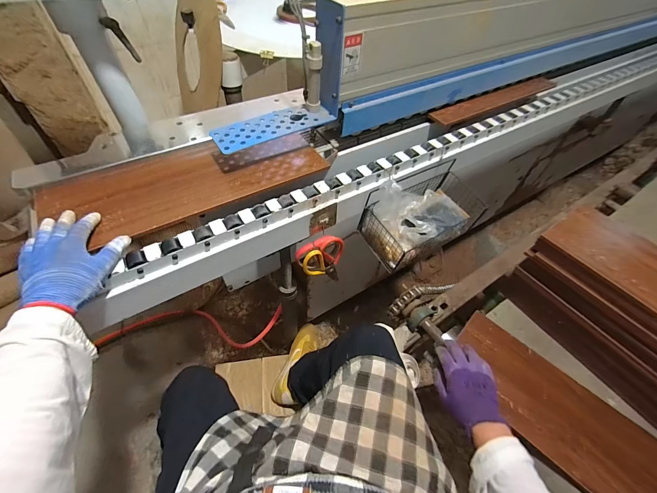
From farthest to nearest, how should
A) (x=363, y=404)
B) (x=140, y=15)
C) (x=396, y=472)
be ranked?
(x=140, y=15) → (x=363, y=404) → (x=396, y=472)

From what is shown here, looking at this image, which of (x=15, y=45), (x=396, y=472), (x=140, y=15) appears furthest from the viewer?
(x=140, y=15)

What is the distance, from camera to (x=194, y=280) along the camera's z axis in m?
0.533

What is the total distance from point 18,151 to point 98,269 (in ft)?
5.756

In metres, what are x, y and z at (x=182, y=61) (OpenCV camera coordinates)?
(-0.594, -0.752, 1.222)

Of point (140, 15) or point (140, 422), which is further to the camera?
point (140, 15)

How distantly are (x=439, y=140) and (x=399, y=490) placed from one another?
2.178 feet

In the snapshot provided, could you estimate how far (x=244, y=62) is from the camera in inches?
41.24

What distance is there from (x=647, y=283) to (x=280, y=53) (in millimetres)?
1093

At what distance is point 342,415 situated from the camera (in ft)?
1.656

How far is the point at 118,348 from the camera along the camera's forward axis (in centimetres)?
127.4

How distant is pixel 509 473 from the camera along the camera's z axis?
405mm

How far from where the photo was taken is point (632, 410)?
0.573 metres

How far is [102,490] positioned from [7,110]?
187.9cm

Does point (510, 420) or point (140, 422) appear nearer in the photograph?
point (510, 420)

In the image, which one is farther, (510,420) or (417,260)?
(417,260)

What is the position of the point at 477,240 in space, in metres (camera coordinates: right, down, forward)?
(0.896, -0.036, 1.809)

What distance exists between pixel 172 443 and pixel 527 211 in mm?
2366

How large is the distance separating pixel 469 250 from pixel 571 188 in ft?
3.890

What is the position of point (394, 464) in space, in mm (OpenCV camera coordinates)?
(100, 328, 452)

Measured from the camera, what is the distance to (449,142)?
69.0 cm

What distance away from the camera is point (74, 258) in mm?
390

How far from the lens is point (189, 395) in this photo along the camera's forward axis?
0.617 meters
